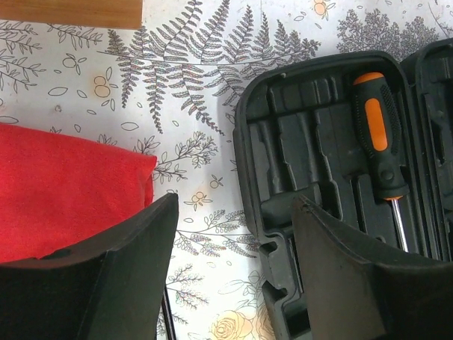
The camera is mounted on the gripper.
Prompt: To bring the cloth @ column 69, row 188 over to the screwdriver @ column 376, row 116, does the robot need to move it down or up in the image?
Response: up

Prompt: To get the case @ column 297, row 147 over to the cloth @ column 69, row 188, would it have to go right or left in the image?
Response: left

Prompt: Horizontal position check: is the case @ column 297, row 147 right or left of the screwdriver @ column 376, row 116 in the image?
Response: left

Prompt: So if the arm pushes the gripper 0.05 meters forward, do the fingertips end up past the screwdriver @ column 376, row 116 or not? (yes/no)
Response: No

